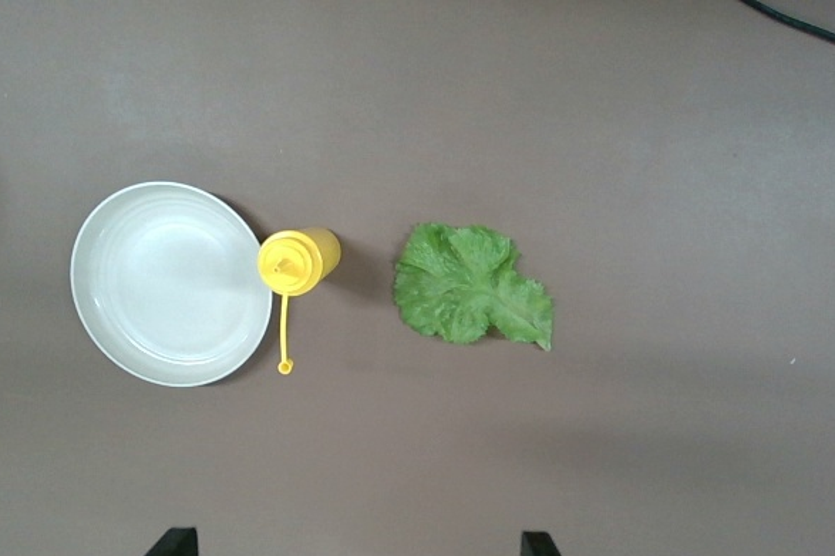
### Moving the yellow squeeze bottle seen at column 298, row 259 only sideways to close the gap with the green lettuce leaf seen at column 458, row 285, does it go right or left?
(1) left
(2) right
2

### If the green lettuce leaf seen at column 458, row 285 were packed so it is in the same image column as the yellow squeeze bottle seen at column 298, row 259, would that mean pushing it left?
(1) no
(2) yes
2

